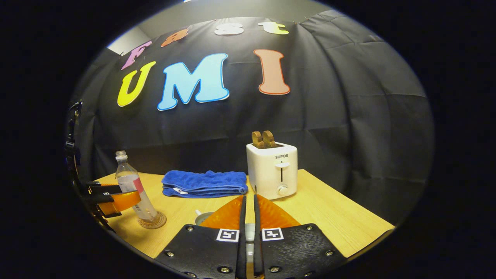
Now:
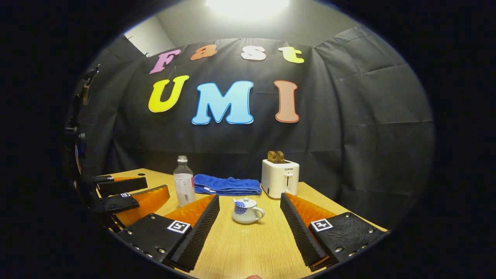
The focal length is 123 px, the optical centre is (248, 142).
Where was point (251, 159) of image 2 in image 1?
[232, 145]
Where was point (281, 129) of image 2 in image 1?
[267, 104]
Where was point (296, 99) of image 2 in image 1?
[283, 68]
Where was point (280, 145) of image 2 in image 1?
[268, 123]
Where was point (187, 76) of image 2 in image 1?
[154, 62]
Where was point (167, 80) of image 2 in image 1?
[135, 71]
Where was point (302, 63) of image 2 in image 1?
[286, 34]
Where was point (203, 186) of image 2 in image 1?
[173, 187]
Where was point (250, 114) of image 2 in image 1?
[225, 88]
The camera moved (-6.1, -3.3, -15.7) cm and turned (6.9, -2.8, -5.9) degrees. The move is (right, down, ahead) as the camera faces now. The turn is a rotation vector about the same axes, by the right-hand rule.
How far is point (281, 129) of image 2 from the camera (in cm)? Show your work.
Same point in image 1: (267, 104)
Lens distortion: too large to triangulate
Estimated depth ≈ 69.7 cm
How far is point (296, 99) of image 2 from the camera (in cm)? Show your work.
Same point in image 1: (283, 68)
Lens distortion: too large to triangulate
Estimated depth ≈ 71.8 cm
